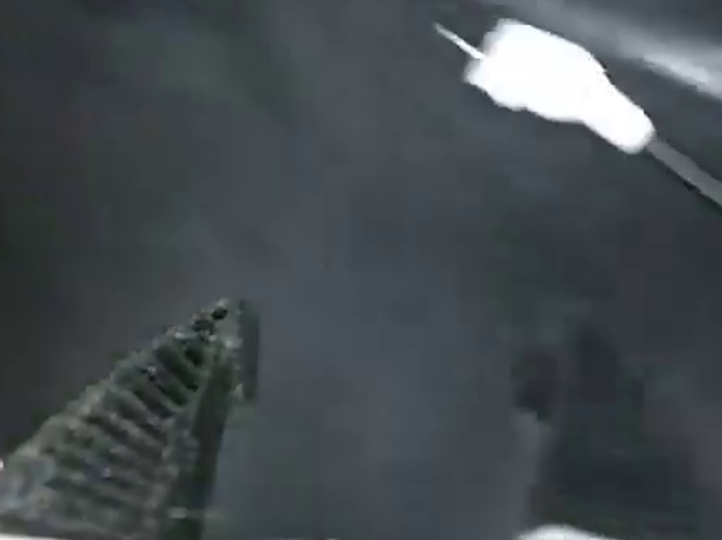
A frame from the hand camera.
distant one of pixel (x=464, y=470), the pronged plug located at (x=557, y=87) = pixel (x=464, y=470)
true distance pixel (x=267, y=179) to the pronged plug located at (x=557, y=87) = 8 cm
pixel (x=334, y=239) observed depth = 21 cm
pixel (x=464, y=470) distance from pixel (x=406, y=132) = 11 cm
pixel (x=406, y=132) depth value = 19 cm
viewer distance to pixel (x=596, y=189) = 20 cm
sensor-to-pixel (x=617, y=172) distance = 20 cm
